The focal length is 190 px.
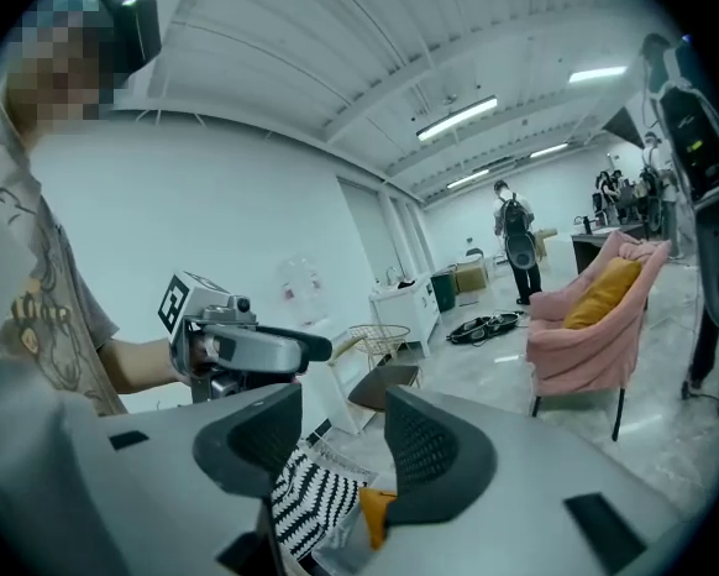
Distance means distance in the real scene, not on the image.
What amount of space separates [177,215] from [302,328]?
111.2 centimetres

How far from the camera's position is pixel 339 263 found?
1.882 m

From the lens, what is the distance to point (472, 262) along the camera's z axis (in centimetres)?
378.2

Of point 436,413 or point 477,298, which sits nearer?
point 436,413

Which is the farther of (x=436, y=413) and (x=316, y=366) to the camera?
(x=316, y=366)

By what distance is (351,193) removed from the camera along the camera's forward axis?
286.3 centimetres

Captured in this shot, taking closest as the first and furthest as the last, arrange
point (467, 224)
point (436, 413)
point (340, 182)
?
point (436, 413)
point (340, 182)
point (467, 224)

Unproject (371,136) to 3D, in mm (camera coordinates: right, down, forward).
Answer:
(216, -2226, 2330)

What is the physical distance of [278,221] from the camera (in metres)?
1.420

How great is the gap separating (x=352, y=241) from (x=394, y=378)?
5.241ft

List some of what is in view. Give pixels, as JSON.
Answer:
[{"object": "striped pillow", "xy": [306, 498]}]

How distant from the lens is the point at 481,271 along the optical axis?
3478mm

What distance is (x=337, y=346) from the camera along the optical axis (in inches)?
46.27

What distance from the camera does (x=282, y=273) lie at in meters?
1.208

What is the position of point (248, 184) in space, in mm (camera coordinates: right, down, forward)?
(-887, -862, 1262)

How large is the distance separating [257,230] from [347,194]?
192.4cm

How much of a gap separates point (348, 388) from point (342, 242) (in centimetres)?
146.8

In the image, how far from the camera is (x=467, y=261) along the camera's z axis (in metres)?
3.939
